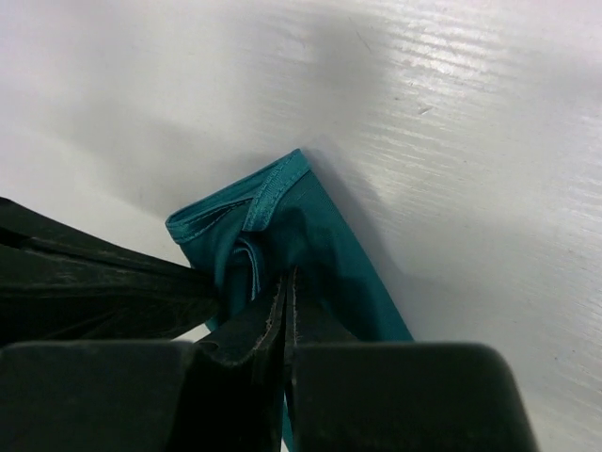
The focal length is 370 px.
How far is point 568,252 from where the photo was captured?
0.358ft

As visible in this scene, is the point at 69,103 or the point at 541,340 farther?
the point at 69,103

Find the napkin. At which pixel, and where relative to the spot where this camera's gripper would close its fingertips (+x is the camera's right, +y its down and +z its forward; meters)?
[320, 235], offset (0.012, -0.017, -0.010)

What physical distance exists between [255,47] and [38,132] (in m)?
0.191

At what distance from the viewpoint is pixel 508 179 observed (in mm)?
112

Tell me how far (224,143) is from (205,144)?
0.46 inches

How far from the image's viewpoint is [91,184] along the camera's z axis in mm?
230

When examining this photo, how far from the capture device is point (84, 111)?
21.4 cm

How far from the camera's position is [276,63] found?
0.464 ft

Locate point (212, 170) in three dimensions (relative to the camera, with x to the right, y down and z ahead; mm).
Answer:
(-42, -27, 174)

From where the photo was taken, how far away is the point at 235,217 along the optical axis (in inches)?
5.82

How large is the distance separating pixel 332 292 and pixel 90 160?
175 mm

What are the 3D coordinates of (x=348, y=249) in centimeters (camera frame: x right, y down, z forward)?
(1.7, 0.7, 13.7)

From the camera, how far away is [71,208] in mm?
253

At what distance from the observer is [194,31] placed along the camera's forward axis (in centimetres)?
15.8

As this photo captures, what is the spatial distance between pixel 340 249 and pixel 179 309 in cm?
6.4

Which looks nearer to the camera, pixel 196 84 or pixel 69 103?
pixel 196 84

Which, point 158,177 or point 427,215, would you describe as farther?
point 158,177
